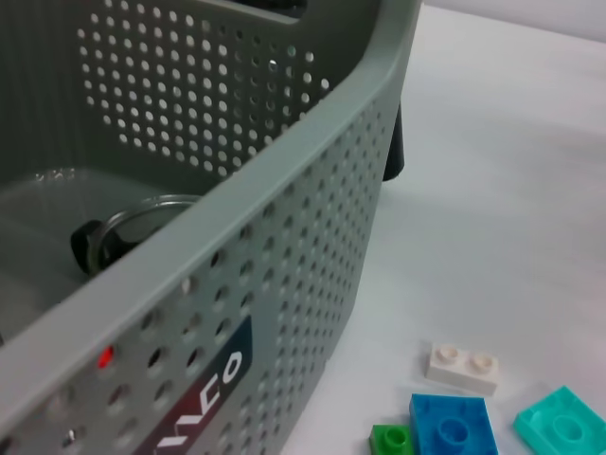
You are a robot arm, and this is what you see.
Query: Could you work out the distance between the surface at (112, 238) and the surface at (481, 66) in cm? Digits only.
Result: 43.6
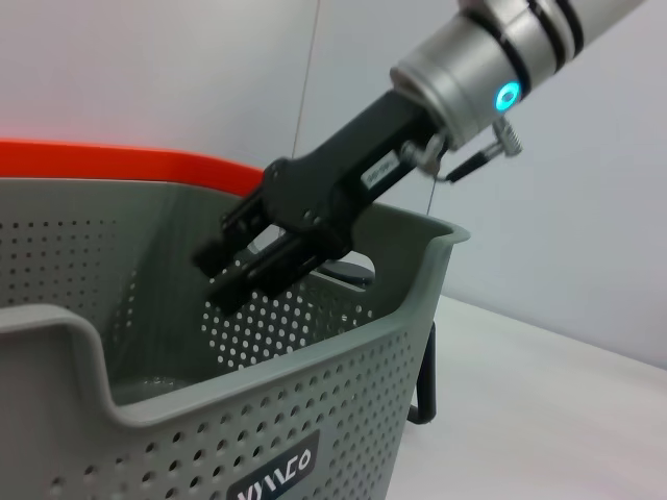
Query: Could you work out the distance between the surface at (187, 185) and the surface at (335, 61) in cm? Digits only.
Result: 24.7
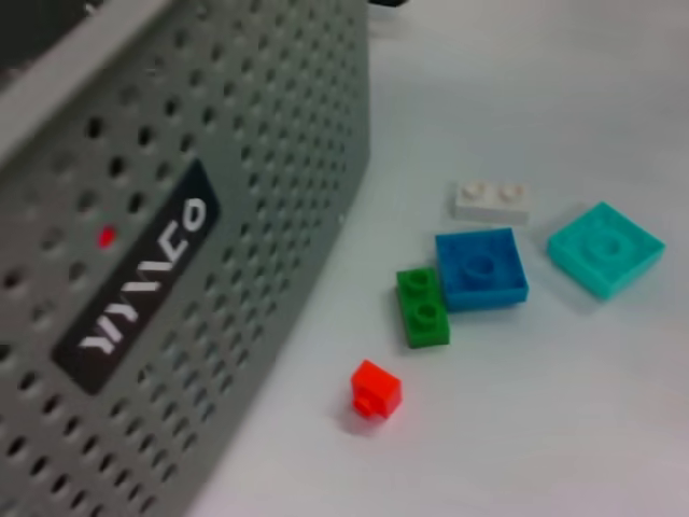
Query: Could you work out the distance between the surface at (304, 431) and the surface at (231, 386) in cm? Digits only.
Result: 4.1
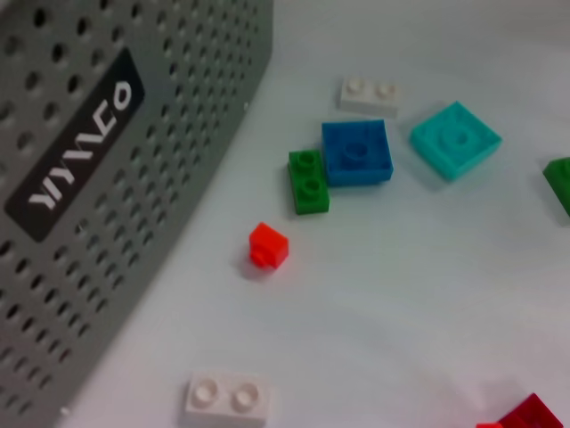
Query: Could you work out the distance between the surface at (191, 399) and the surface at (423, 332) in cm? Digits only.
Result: 10.0
